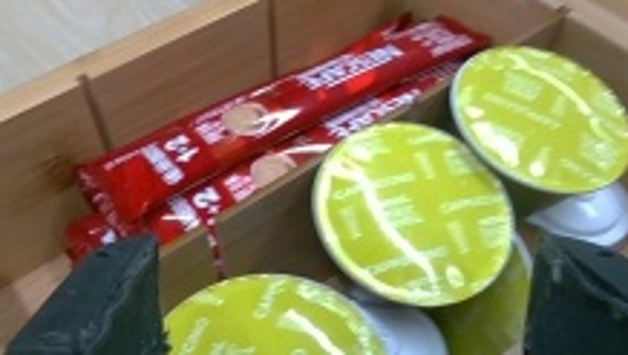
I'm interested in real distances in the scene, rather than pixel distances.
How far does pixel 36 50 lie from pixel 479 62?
0.753 feet

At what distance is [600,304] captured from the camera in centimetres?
7.7

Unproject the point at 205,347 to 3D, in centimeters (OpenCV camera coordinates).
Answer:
(-2.2, 3.5, 12.4)

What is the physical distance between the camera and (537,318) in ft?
0.304

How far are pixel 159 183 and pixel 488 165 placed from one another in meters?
0.094

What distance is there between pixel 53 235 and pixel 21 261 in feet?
0.046

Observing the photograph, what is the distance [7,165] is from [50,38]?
6.16 inches

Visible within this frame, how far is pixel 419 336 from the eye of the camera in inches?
6.76

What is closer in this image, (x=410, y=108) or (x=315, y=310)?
(x=315, y=310)

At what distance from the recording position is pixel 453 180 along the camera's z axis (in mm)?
169

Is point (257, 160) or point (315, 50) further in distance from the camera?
point (315, 50)

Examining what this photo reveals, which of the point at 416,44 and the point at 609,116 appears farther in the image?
the point at 416,44

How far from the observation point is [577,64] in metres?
0.197

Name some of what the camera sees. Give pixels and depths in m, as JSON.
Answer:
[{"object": "red paper coffee sticks", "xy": [257, 116], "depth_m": 0.200}]

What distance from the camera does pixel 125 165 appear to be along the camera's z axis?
0.639 feet

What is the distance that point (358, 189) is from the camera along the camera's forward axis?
162 millimetres

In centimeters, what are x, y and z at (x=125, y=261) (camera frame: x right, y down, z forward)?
(-2.6, 1.2, 8.6)

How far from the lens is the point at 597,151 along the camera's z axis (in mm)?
177
